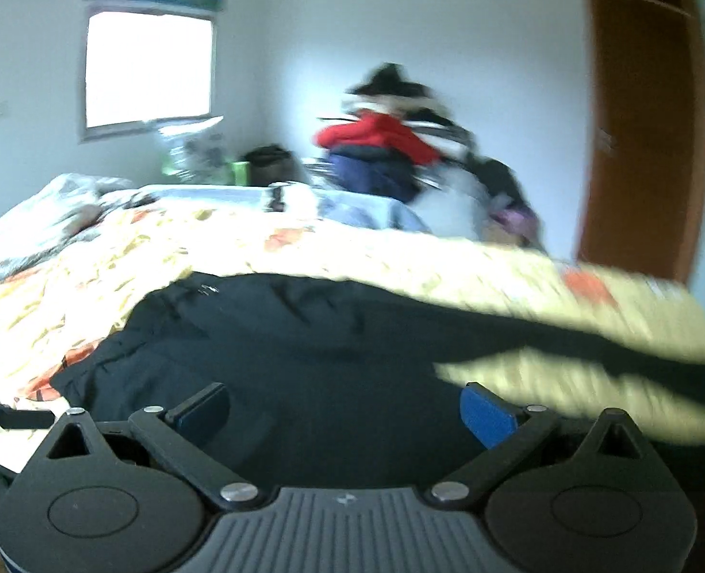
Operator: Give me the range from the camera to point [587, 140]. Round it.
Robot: around 1.9 m
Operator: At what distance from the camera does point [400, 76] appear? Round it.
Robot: around 2.0 m
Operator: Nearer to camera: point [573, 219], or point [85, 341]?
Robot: point [85, 341]
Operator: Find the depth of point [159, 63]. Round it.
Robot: around 2.0 m
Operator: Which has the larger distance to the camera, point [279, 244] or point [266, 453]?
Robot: point [279, 244]
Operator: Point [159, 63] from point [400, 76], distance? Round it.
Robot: around 1.7 m
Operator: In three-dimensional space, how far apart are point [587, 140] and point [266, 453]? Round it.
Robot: around 2.6 m
